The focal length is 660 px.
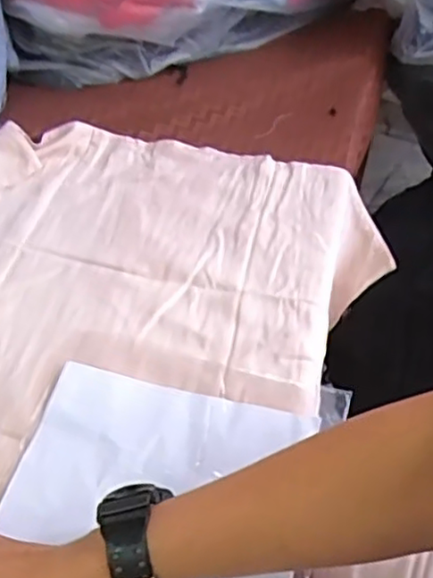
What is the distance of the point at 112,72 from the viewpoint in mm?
730

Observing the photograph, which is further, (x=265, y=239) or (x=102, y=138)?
(x=102, y=138)

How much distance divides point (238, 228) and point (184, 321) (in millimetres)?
113

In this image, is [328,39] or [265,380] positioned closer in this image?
[265,380]

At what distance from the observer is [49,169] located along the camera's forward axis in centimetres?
68.4

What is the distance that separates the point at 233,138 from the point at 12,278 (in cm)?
27.4

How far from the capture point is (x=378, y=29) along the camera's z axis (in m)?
0.790

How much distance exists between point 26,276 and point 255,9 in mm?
386

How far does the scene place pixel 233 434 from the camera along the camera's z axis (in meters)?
0.488

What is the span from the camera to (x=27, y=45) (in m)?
0.713

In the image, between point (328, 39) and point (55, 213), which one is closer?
point (55, 213)

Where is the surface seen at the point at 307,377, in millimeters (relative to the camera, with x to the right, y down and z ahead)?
(72, 69, 511)

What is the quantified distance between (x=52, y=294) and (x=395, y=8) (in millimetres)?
521

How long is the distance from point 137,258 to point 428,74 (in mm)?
402

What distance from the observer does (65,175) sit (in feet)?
2.241

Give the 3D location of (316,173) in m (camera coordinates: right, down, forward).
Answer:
(0.100, -0.115, 0.649)

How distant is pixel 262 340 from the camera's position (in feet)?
1.767

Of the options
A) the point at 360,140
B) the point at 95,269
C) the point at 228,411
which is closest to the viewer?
the point at 228,411

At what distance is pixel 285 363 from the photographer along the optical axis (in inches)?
20.56

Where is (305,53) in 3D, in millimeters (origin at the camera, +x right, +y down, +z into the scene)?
(104, -273, 752)

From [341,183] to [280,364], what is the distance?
219 millimetres

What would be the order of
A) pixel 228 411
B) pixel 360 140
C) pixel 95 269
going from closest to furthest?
pixel 228 411
pixel 95 269
pixel 360 140

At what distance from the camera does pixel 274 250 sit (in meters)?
0.593
